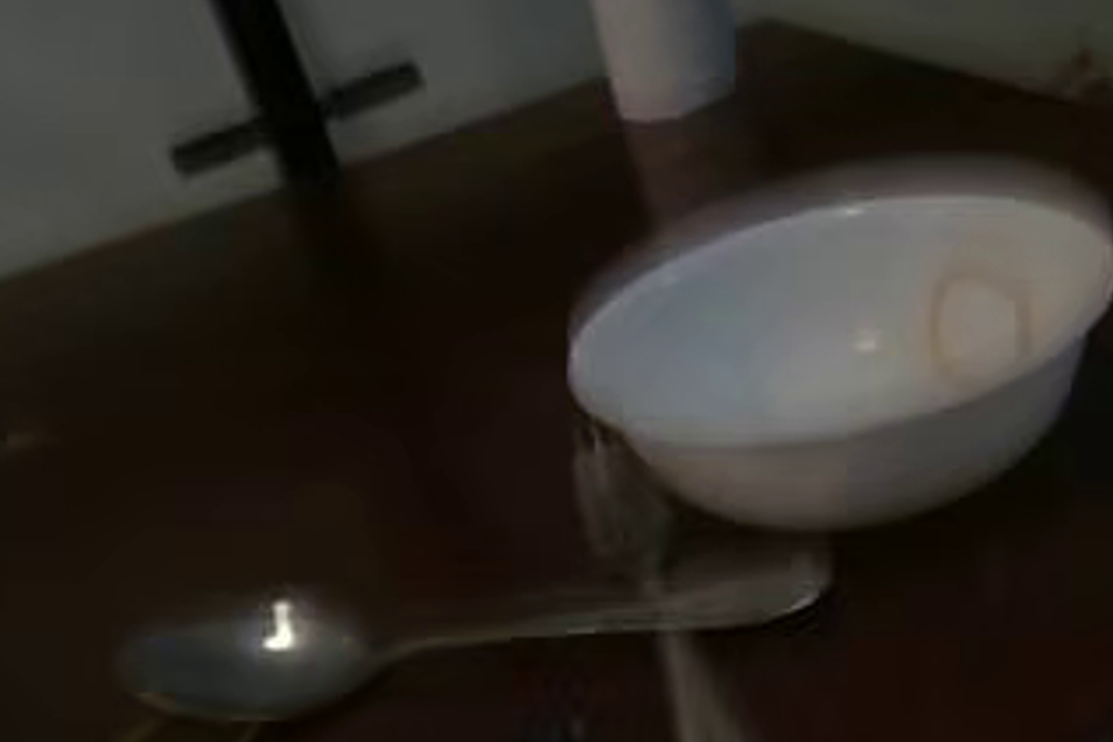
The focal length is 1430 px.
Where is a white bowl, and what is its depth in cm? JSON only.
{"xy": [841, 355], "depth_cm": 40.8}
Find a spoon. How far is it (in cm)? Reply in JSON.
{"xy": [281, 652], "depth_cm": 36.7}
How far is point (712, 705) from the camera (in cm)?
31.6
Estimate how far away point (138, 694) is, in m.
0.37
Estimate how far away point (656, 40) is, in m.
0.72
